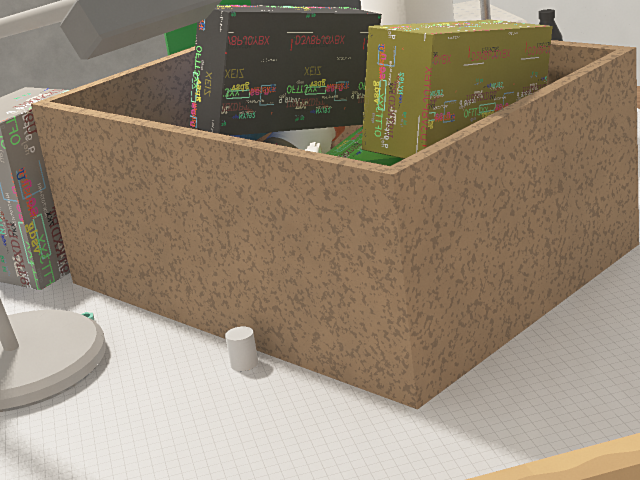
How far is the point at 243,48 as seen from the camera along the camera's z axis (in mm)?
857

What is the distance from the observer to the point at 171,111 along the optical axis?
1066mm

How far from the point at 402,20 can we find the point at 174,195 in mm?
320

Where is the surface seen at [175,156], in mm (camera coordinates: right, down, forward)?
(-108, -62, 851)

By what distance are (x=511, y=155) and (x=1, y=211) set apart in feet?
1.55

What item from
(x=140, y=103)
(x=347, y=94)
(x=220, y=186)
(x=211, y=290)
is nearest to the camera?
(x=220, y=186)

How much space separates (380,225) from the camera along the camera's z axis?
0.73m

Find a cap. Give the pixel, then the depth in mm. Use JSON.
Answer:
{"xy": [241, 348], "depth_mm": 839}

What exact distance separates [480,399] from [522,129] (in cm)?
19.0

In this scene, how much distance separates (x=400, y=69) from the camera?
81.2 centimetres

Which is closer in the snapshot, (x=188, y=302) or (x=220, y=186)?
(x=220, y=186)

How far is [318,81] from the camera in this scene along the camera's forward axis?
3.028 ft

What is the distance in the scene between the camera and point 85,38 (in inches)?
23.29

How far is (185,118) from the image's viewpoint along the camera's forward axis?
1080 millimetres

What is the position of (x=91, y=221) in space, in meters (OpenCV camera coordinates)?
(-0.195, -0.016, 0.970)

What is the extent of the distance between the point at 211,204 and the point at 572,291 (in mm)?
290

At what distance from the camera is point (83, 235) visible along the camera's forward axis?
3.244 ft

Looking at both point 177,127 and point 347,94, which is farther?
point 347,94
